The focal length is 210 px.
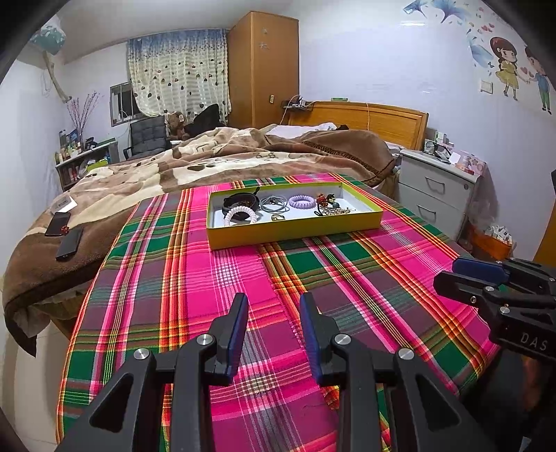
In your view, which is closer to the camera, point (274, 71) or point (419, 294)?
point (419, 294)

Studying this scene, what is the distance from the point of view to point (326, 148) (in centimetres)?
105.6

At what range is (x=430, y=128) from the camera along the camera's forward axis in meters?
0.955

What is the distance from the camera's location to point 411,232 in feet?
1.096

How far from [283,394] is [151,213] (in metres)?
0.415

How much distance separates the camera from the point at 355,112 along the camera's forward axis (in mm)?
1356

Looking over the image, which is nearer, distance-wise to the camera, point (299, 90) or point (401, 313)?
point (401, 313)

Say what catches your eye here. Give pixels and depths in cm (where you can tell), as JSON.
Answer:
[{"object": "purple coil band", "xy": [301, 202]}, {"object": "yellow tray", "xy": [295, 231], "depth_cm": 30.4}, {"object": "white coil band", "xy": [240, 216]}, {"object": "brown blanket", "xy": [209, 156], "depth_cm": 110.6}, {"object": "gold ring", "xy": [278, 218]}]

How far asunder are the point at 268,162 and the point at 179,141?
1.666 meters

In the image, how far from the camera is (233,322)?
88 millimetres

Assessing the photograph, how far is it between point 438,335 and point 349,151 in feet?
3.298

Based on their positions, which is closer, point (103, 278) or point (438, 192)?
point (103, 278)

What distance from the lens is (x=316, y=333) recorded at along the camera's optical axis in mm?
80

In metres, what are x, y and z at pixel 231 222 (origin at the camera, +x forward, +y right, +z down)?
(0.352, -0.074, -0.034)

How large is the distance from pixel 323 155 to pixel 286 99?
1358 millimetres

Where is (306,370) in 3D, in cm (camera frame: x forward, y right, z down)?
(15.1, 2.5, 10.3)

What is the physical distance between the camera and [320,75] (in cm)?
156.4

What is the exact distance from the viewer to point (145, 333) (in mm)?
170
